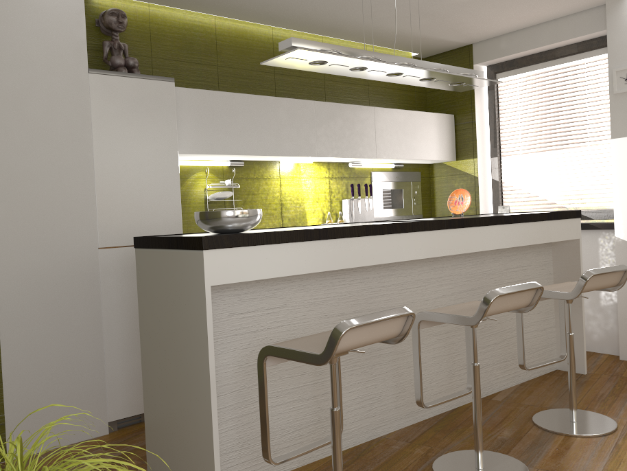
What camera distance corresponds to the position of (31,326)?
3.22m

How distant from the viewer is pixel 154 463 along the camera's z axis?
2825mm

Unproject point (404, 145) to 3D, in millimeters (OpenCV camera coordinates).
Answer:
(788, -782, 5275)

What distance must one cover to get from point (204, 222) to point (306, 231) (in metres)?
0.46

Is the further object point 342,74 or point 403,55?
point 403,55

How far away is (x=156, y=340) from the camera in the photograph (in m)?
2.73

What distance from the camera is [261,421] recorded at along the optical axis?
223 cm

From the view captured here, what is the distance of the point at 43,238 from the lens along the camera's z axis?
325 centimetres

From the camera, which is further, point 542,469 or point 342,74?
point 342,74

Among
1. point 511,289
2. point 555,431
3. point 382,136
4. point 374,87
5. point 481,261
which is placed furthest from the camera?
point 374,87

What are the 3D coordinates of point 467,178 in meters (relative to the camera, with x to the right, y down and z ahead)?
(1.43, -0.53, 5.66)

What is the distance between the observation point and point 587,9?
469 centimetres

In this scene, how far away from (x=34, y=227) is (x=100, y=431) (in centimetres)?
121

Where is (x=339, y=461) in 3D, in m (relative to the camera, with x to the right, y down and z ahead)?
(0.10, 0.82, 2.23)

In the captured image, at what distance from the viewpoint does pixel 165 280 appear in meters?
2.63

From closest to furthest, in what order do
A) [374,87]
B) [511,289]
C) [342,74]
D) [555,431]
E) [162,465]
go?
[511,289]
[162,465]
[555,431]
[342,74]
[374,87]

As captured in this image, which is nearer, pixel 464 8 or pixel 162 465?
pixel 162 465

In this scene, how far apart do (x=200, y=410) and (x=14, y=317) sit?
1348mm

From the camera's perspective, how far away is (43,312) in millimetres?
3254

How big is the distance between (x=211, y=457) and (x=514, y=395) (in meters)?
2.20

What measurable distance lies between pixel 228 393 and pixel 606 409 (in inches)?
88.2

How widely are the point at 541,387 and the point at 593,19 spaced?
2.81 meters

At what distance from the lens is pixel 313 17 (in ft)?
14.9
